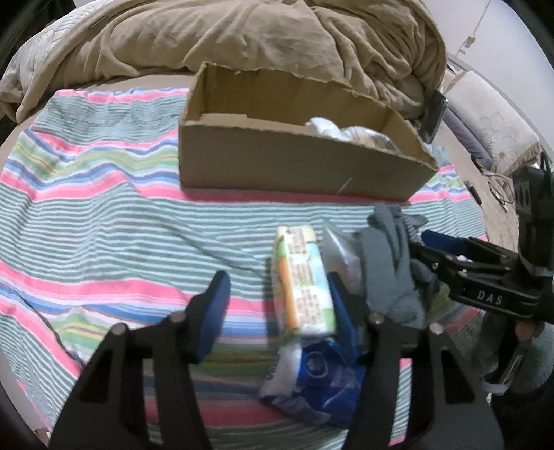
Point to a brown cardboard box. Write n/a for anything that's not in the picture.
=> (294, 166)
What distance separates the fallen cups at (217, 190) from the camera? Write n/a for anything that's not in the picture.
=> n/a
